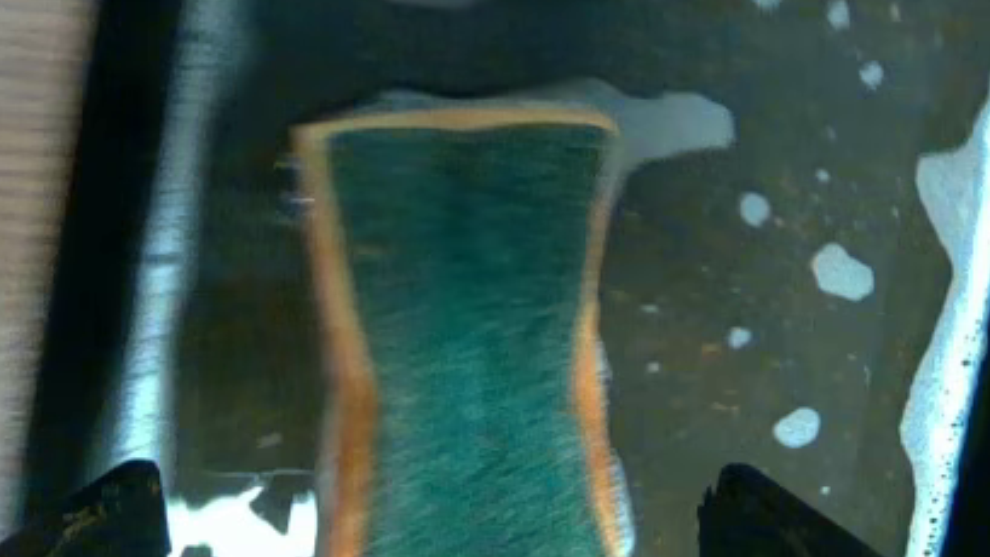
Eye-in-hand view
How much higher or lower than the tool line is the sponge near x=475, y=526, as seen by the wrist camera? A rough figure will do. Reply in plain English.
3 centimeters down in the wrist view.
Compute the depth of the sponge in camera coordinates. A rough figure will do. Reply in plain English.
The camera is 13 centimeters from the sponge.
